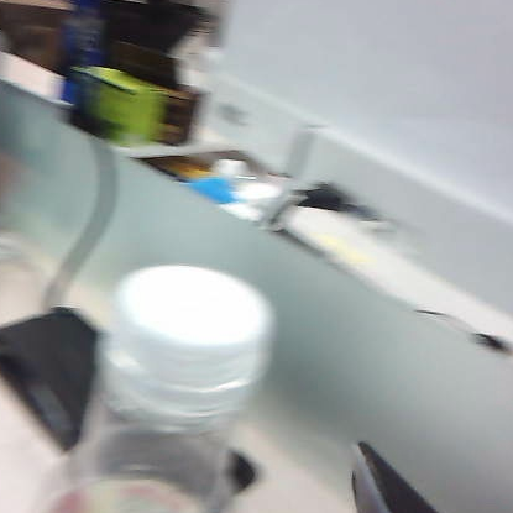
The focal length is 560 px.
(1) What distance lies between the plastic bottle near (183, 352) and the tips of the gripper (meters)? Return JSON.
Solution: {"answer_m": 0.034}
